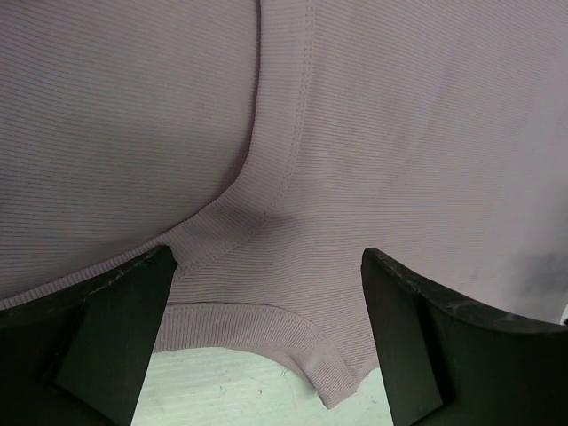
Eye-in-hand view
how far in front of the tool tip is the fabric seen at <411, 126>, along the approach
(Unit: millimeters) Around 77 millimeters to go.
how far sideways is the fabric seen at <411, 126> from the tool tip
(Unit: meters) Probably 0.078 meters right.
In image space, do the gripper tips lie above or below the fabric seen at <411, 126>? The gripper tips appear below the fabric seen at <411, 126> in the shot.
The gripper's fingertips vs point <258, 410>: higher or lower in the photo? The gripper's fingertips are higher in the photo.
